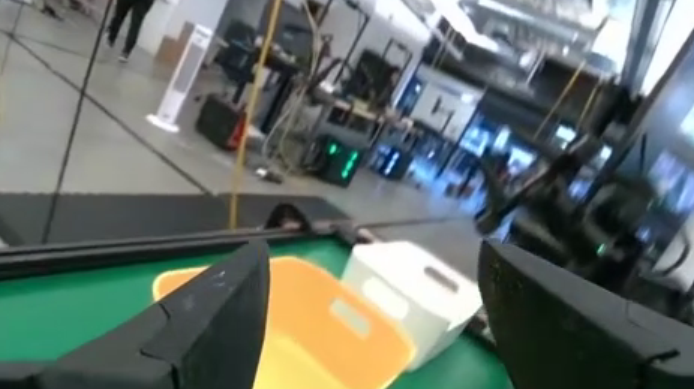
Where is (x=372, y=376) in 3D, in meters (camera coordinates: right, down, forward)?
(0.022, 0.158, 0.426)

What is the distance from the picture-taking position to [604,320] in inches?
2.70

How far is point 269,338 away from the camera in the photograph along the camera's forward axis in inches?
17.98

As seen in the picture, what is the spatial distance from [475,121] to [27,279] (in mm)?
5063

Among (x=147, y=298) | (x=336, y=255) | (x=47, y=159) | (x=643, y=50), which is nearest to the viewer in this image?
(x=147, y=298)

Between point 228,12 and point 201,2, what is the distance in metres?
0.318

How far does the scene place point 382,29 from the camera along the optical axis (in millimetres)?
5062

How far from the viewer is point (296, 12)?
4396mm

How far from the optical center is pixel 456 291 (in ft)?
2.244

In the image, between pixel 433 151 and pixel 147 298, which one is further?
pixel 433 151

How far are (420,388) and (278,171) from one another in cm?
383.8

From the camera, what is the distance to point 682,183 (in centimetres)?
110.6

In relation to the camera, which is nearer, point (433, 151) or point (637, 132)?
point (637, 132)

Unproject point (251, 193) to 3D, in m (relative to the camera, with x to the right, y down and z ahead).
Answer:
(-0.689, -0.007, 3.451)

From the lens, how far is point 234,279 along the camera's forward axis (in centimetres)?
8.3

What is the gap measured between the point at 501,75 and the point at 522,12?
640mm

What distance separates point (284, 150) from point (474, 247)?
6.995 feet

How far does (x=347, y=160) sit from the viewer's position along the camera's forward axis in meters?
4.866

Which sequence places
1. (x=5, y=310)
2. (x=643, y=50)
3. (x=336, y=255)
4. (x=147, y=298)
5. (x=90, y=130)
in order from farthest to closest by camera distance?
(x=643, y=50), (x=90, y=130), (x=336, y=255), (x=147, y=298), (x=5, y=310)

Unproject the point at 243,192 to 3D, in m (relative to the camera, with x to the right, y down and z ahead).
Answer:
(-0.737, -0.017, 3.426)

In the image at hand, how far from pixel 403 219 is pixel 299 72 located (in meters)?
1.751

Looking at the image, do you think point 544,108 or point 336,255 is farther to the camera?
point 544,108

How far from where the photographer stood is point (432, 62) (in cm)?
507.6
